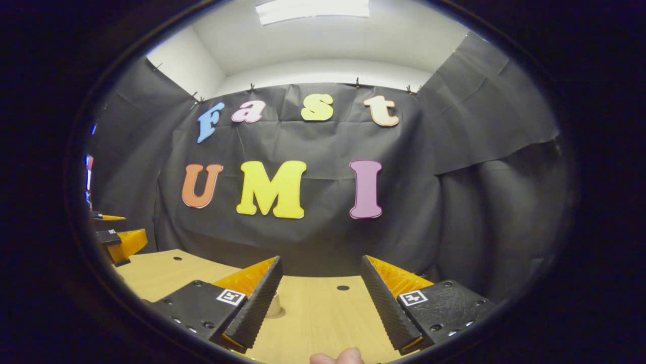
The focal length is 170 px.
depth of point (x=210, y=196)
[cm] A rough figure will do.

Looks like 75 centimeters.

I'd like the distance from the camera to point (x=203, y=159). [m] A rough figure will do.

Estimated at 0.83 meters.

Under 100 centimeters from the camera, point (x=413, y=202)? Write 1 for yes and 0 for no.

1

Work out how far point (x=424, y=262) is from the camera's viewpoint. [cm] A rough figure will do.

The depth is 65 centimeters.

